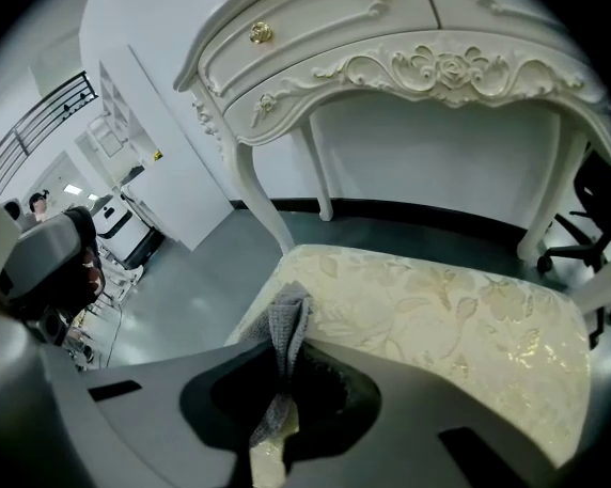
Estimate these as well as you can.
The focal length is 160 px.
| camera depth of the spot at pixel 309,136 | 58.5 centimeters. |
| the spot at pixel 232,157 z-depth | 35.3 centimeters. |
| closer to camera (the spot at pixel 235,246 vs the spot at pixel 285,143) | The spot at pixel 285,143. |
| farthest of the spot at pixel 307,161 and the spot at pixel 378,312 | The spot at pixel 307,161. |
